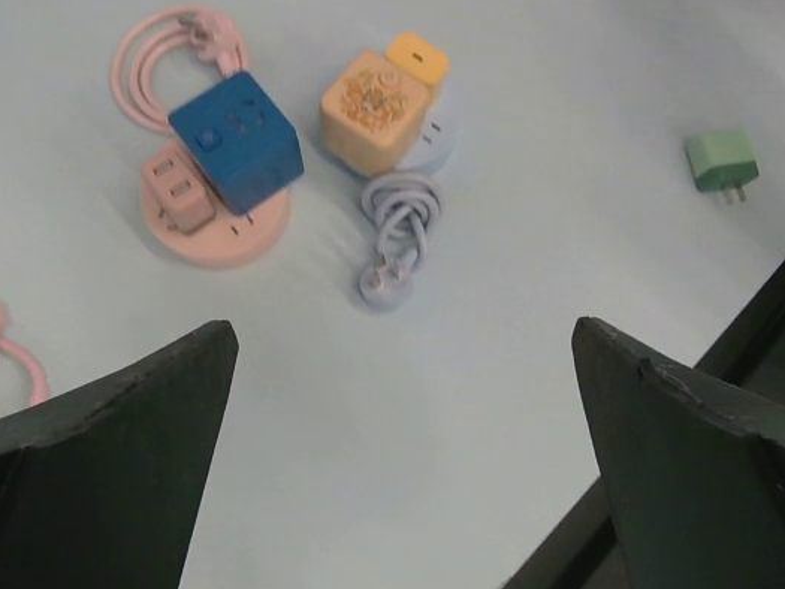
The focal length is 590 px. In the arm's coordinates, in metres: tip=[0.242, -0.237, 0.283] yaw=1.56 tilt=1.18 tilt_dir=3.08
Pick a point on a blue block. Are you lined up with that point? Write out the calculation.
Blue block: pixel (235, 132)
Going straight down, the gripper lands at: (363, 391)
Error right in the image ~ -0.083 m
Error up in the image ~ 0.149 m
Image right, in the arm's axes = (cos(yaw), sin(yaw)) = (cos(1.56), sin(1.56)) = (0.011, 1.000)
Image up, in the arm's axes = (-sin(yaw), cos(yaw)) = (-1.000, 0.011)
Move = error right * image right + error up * image up = -0.083 * (0.011, 1.000) + 0.149 * (-1.000, 0.011) = (-0.150, -0.081) m
Goal = tip + move = (0.242, -0.237) + (-0.150, -0.081) = (0.092, -0.318) m
Distance to move = sqrt((-0.150)**2 + (-0.081)**2) = 0.170 m
Lined up (within 0.02 m)? 0.170 >= 0.02, so no
